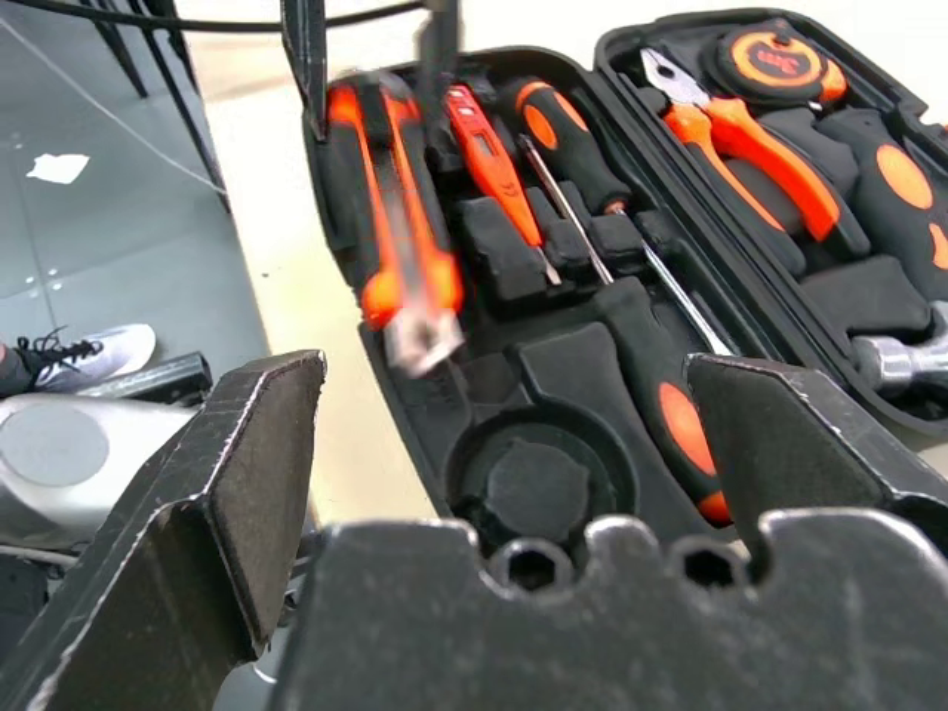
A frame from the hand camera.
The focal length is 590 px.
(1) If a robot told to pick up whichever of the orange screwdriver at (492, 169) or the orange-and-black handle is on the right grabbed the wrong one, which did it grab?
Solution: the orange screwdriver
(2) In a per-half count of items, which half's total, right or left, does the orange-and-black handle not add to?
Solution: left
